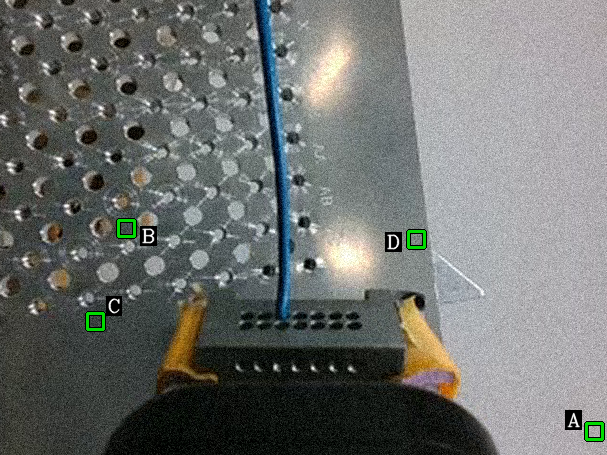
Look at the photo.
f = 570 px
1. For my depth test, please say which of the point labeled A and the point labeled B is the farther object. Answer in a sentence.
The point labeled A is farther.
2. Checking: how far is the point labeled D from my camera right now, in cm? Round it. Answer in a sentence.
I'd estimate 28cm.
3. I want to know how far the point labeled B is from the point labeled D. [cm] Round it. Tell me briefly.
Approximately 14cm.
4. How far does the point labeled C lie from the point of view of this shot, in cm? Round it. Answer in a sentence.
That's 25cm.
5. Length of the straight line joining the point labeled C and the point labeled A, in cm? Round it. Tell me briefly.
Straight line: 28cm.
